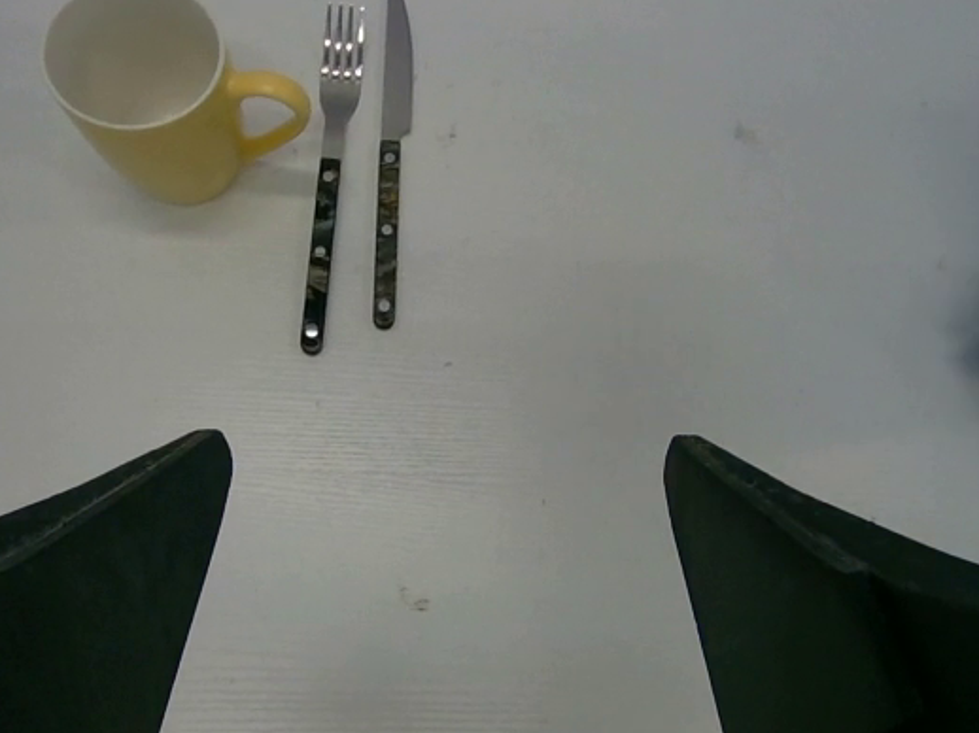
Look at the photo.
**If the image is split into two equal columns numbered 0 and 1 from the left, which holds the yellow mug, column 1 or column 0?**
column 0

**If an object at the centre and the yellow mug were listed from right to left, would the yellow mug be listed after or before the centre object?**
after

